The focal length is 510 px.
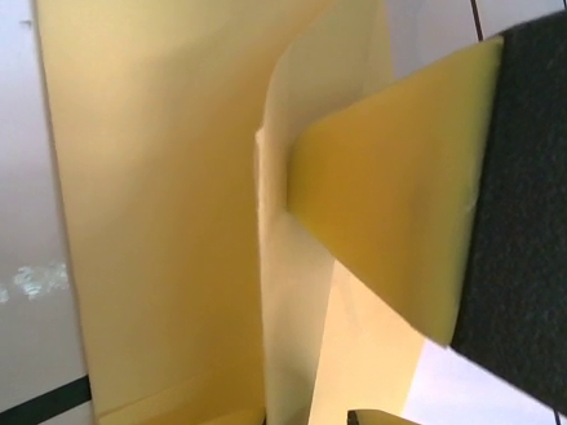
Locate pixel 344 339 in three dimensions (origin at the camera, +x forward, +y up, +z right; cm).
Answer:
(12.1, -3.0, 1.5)

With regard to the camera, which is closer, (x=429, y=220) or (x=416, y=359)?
(x=429, y=220)

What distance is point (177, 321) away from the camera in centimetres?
9.3

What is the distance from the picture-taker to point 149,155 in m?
0.094

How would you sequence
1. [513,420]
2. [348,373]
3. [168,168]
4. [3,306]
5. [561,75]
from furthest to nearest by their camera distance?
[513,420] > [348,373] > [168,168] > [3,306] > [561,75]

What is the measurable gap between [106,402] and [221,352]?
0.023 metres

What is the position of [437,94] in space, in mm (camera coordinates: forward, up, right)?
(60, 14, 18)

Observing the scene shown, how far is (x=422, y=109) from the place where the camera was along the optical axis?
0.203 feet

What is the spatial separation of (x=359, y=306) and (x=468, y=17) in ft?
0.382

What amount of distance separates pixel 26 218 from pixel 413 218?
57mm

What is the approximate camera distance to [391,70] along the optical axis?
0.146m

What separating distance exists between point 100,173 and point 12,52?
22 mm

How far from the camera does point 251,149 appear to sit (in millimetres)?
109

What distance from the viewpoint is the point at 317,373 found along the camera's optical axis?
4.48 inches

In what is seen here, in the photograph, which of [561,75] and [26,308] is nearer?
[561,75]

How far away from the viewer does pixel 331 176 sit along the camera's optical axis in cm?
7.8

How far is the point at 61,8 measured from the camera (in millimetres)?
87

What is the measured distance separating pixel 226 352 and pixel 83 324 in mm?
28

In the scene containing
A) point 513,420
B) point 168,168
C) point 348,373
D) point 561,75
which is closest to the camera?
point 561,75

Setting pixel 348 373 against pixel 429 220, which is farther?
pixel 348 373

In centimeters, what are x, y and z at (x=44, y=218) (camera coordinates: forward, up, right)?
(8.1, -0.1, -3.7)

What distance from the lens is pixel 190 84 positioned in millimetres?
101
